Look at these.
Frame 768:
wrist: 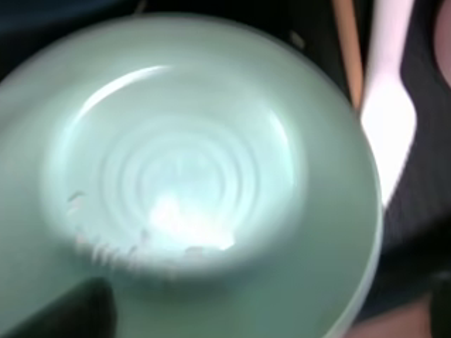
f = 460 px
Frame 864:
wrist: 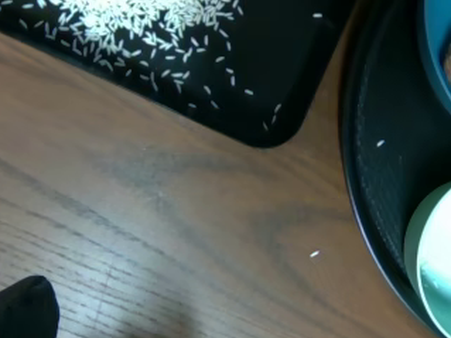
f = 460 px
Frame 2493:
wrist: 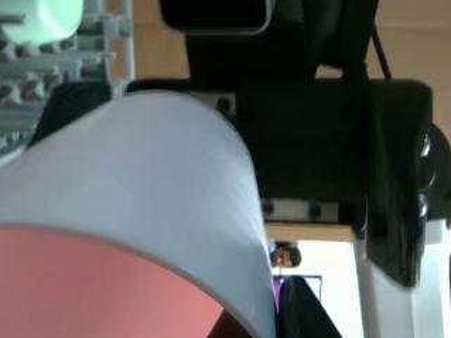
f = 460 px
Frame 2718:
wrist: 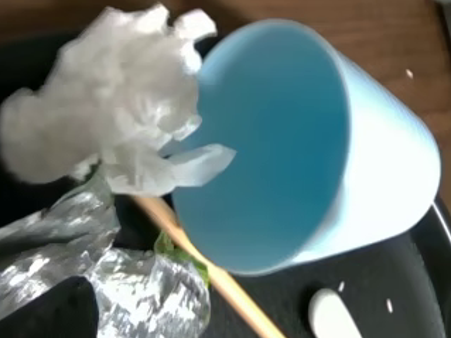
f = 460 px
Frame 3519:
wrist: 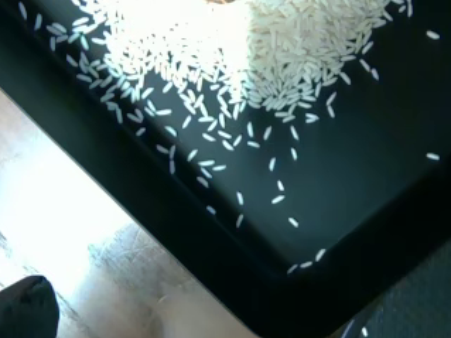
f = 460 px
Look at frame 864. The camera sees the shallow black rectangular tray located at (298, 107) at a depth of 30cm.
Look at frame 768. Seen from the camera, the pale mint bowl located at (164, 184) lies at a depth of 17cm.
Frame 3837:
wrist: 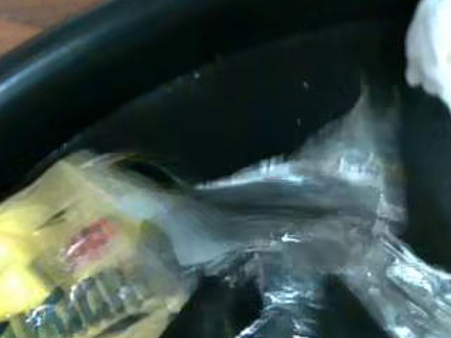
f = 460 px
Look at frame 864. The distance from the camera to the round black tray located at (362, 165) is 31cm.
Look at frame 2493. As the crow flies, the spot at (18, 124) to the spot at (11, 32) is 10cm.
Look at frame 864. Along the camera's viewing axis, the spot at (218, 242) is 32cm out.
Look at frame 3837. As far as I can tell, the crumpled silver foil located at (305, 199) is 10cm from the camera.
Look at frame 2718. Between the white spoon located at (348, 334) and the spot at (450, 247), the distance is 9cm.
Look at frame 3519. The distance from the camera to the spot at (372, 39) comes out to 19cm.
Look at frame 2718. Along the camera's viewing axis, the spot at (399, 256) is 24cm out.
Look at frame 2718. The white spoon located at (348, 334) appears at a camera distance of 21cm.
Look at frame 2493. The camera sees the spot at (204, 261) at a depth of 7cm.
